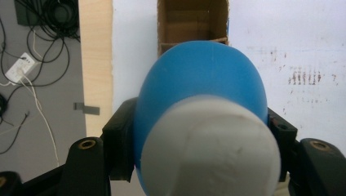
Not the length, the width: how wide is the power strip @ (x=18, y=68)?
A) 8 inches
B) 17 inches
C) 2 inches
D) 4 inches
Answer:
D
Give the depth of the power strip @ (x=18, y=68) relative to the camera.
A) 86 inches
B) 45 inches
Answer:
B
